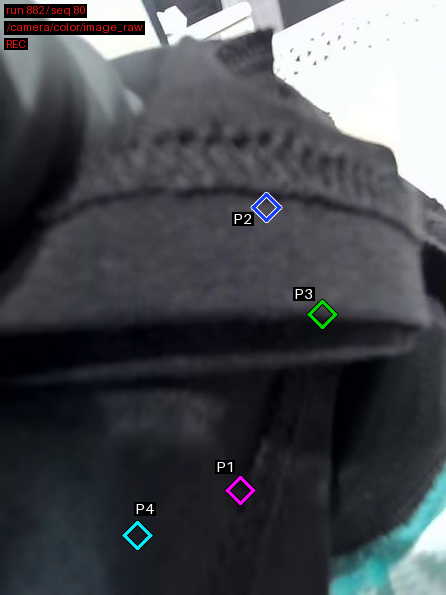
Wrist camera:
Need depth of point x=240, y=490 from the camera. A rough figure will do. ~6 cm
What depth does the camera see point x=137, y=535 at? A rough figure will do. ~5 cm
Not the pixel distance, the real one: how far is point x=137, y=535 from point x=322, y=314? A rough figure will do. ~6 cm
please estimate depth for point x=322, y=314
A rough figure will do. ~6 cm
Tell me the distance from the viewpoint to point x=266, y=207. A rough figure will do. ~6 cm
